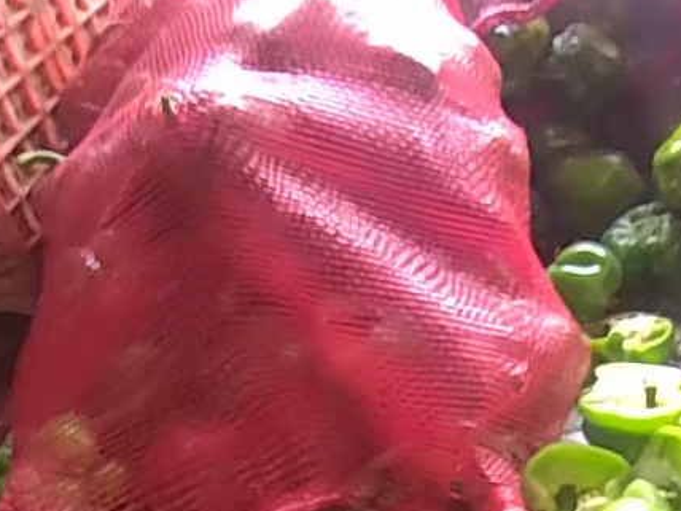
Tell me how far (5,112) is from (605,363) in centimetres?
59.3

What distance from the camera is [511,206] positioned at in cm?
66.1

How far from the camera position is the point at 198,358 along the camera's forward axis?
0.653 m

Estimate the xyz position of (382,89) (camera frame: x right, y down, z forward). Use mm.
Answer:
(33, -115, 648)

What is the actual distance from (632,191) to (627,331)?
0.191 metres

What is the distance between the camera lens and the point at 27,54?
3.084 feet

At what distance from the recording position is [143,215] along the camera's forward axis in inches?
25.17

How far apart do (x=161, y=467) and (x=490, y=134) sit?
329 mm

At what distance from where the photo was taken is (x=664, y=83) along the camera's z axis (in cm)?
95.9

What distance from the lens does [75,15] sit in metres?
1.024

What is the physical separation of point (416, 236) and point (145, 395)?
21.3 cm

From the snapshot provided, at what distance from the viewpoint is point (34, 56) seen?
0.950 m

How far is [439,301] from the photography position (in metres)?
0.588

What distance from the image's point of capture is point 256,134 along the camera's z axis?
60.2cm

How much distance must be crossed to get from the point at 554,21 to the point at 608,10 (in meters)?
0.056

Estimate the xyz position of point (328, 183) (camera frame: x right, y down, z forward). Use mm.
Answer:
(-5, -46, 609)

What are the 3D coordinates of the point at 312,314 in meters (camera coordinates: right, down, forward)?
(-0.017, 0.043, 0.657)
